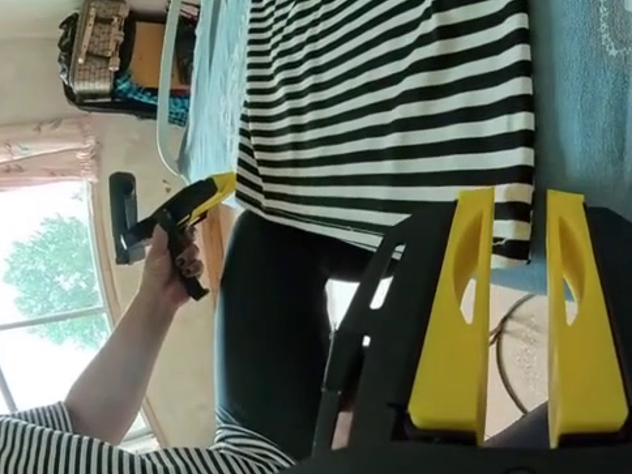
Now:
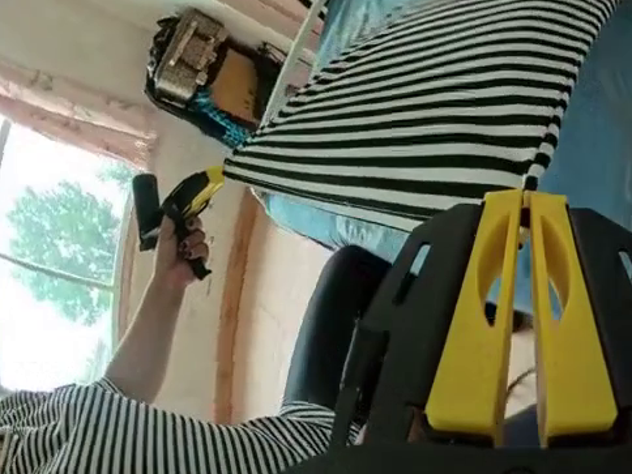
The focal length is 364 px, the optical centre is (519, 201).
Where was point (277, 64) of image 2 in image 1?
[190, 19]
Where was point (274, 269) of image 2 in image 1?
hidden
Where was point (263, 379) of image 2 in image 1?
hidden
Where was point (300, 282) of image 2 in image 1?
hidden
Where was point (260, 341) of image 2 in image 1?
hidden
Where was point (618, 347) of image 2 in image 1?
on the gripper
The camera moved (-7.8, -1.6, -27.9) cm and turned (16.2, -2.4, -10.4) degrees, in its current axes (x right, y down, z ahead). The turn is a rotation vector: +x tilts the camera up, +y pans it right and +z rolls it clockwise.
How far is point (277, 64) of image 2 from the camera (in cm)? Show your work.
In image 1: (190, 19)
Lens distortion: too large to triangulate
Depth by eye ≈ 262.9 cm
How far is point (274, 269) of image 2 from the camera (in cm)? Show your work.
In image 1: hidden, so can't triangulate
Depth by eye ≈ 309.1 cm
